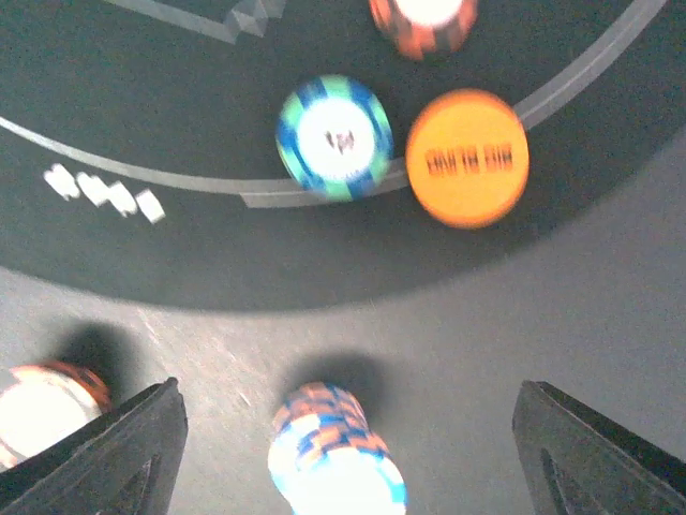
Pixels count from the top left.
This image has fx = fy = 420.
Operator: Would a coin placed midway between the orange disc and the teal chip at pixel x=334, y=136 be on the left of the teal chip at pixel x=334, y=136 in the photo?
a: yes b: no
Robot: b
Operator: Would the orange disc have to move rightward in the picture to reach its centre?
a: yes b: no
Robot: b
